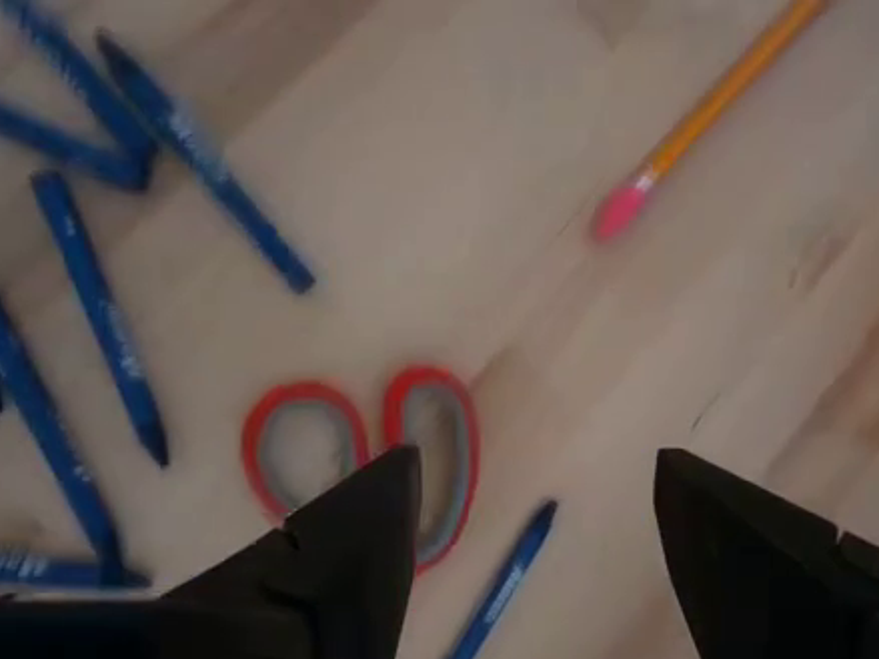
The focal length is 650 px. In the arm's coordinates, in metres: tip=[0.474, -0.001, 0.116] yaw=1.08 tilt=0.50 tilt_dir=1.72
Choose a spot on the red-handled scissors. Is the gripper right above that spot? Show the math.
Red-handled scissors: at (425, 383)
Spot straight below the gripper: (370, 404)
Offset right in the image ≈ 0.018 m
Offset up in the image ≈ 0.006 m
Image right, in the arm's axes = (cos(yaw), sin(yaw)) = (cos(1.08), sin(1.08)) = (0.471, 0.882)
Image up, in the arm's axes = (-sin(yaw), cos(yaw)) = (-0.882, 0.471)
Move = offset right × image right + offset up × image up = 0.018 × (0.471, 0.882) + 0.006 × (-0.882, 0.471) = (0.003, 0.019) m
New position = tip + move = (0.474, -0.001) + (0.003, 0.019) = (0.477, 0.018) m
Distance to move = √(0.003² + 0.019²) = 0.019 m
Lined up (within 0.02 m)? 0.019 < 0.02, so yes
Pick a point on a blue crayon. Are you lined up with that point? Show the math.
Blue crayon: at (51, 189)
Spot straight below the gripper: (370, 404)
Offset right in the image ≈ -0.089 m
Offset up in the image ≈ 0.063 m
Image right, in the arm's axes = (cos(yaw), sin(yaw)) = (cos(1.08), sin(1.08)) = (0.471, 0.882)
Image up, in the arm's axes = (-sin(yaw), cos(yaw)) = (-0.882, 0.471)
Move = offset right × image right + offset up × image up = -0.089 × (0.471, 0.882) + 0.063 × (-0.882, 0.471) = (-0.097, -0.049) m
New position = tip + move = (0.474, -0.001) + (-0.097, -0.049) = (0.377, -0.050) m
Distance to move = √((-0.097)² + (-0.049)²) = 0.109 m
Lined up (within 0.02 m)? 0.109 ≥ 0.02, so no
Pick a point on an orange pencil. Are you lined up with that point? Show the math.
Orange pencil: at (625, 201)
Spot straight below the gripper: (370, 404)
Offset right in the image ≈ 0.098 m
Offset up in the image ≈ 0.074 m
Image right, in the arm's axes = (cos(yaw), sin(yaw)) = (cos(1.08), sin(1.08)) = (0.471, 0.882)
Image up, in the arm's axes = (-sin(yaw), cos(yaw)) = (-0.882, 0.471)
Move = offset right × image right + offset up × image up = 0.098 × (0.471, 0.882) + 0.074 × (-0.882, 0.471) = (-0.019, 0.121) m
New position = tip + move = (0.474, -0.001) + (-0.019, 0.121) = (0.455, 0.120) m
Distance to move = √((-0.019)² + 0.121²) = 0.122 m
Lined up (within 0.02 m)? 0.122 ≥ 0.02, so no
